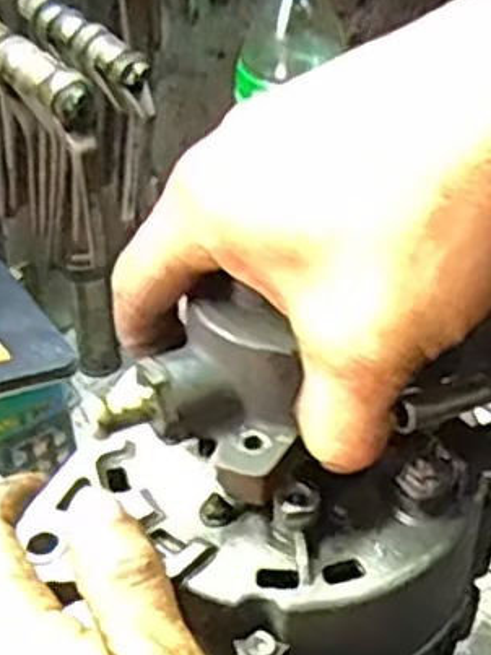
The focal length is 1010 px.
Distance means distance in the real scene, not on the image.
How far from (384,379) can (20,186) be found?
17.47 inches

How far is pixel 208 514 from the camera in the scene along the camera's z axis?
31.7 centimetres

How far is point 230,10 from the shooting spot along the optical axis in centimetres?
73.4

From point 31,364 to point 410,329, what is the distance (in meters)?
0.367

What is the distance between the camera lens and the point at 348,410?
0.261m

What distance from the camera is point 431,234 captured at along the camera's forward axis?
9.36 inches

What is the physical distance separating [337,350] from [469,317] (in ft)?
0.108

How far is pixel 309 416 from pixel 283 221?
5.3 cm

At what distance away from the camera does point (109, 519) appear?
0.298m

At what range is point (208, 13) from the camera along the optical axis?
28.29 inches

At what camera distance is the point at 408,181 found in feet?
0.775

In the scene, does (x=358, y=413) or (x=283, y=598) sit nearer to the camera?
(x=358, y=413)

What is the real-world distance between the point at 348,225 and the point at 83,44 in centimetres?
38.2

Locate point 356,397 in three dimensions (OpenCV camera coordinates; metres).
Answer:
(0.028, 0.018, 0.258)

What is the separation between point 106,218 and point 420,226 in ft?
1.234

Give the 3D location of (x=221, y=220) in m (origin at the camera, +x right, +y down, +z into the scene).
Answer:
(-0.006, -0.027, 0.264)

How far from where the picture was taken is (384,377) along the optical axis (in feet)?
0.833

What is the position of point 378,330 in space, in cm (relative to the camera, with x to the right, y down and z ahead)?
(3.2, 0.1, 24.8)

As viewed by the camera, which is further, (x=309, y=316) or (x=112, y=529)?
(x=112, y=529)

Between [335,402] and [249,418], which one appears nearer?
[335,402]

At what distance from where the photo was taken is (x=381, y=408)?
0.852 ft
